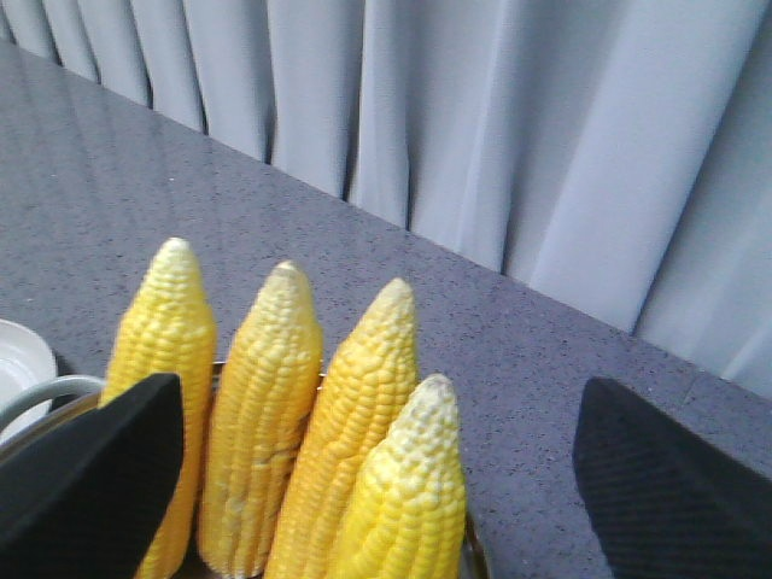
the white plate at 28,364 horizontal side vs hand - left
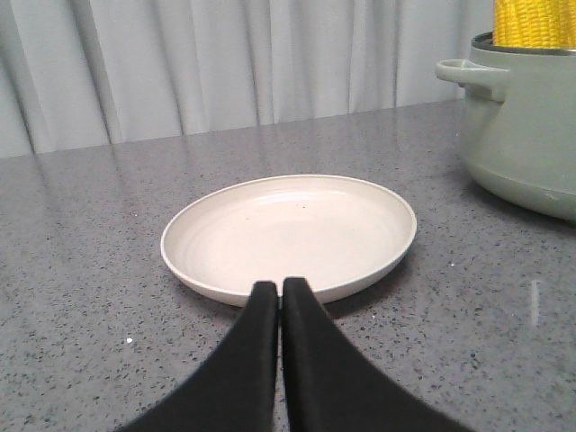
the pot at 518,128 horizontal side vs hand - right
